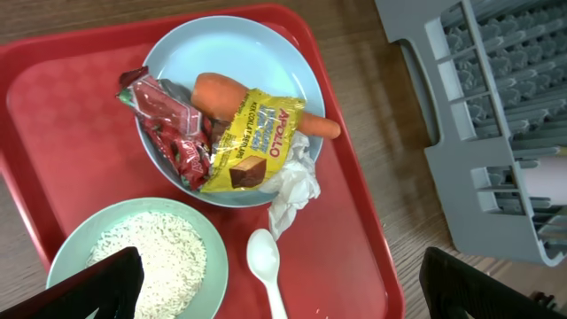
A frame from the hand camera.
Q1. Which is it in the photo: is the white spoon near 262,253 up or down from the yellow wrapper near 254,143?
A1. down

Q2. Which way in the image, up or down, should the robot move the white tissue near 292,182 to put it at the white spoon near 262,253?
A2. down

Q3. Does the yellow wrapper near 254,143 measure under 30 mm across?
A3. no

